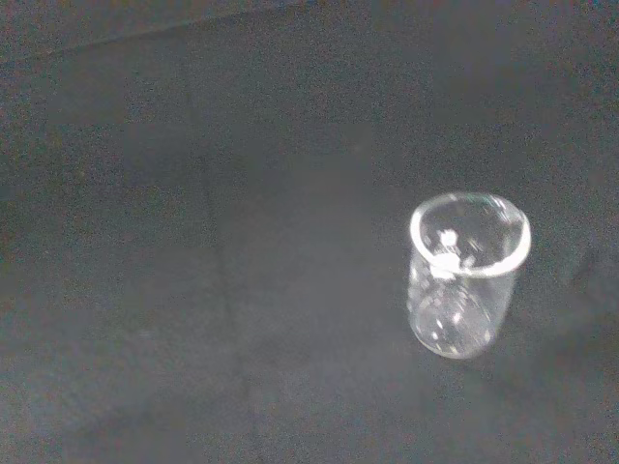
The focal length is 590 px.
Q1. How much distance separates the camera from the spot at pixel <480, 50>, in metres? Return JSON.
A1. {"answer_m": 0.541}

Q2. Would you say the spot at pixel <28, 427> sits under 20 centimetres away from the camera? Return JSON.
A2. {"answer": false}

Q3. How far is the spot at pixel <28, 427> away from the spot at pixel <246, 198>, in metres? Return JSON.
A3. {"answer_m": 0.198}

